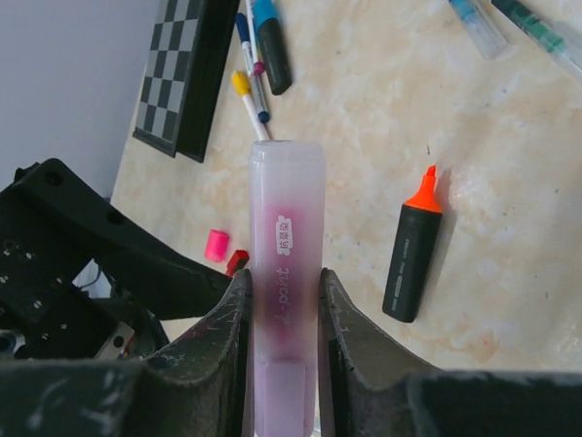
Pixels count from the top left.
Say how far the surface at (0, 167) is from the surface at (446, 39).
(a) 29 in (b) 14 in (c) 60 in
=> a
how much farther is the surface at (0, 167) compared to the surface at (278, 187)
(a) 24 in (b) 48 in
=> a
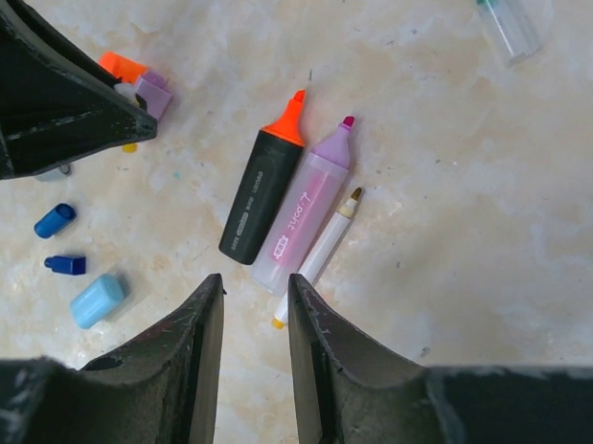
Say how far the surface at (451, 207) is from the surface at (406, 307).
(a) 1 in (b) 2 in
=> b
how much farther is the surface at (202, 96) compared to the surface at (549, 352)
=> 3 in
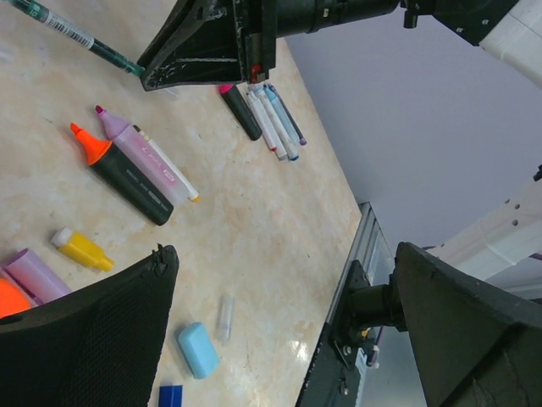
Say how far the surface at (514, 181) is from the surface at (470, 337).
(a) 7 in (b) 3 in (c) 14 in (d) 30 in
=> d
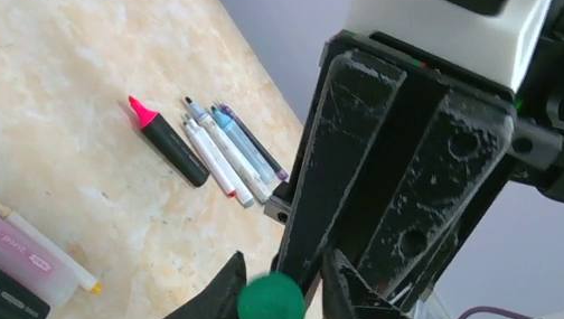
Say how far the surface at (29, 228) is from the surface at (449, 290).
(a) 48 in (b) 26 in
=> b
